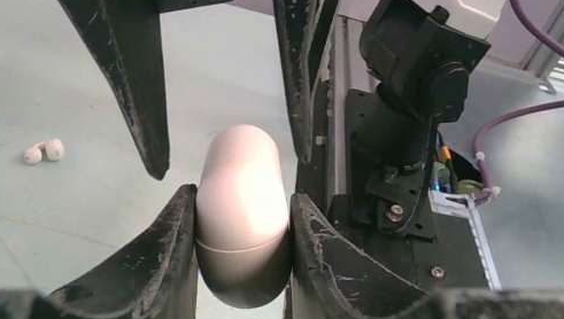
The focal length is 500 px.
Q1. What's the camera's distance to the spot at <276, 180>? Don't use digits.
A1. Thirteen centimetres

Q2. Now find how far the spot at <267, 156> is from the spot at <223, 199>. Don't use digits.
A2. Two centimetres

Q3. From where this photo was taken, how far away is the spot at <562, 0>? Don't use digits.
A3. Sixty-six centimetres

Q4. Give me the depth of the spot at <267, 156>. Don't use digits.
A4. Fourteen centimetres

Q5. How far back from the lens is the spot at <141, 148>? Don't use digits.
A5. Eighteen centimetres

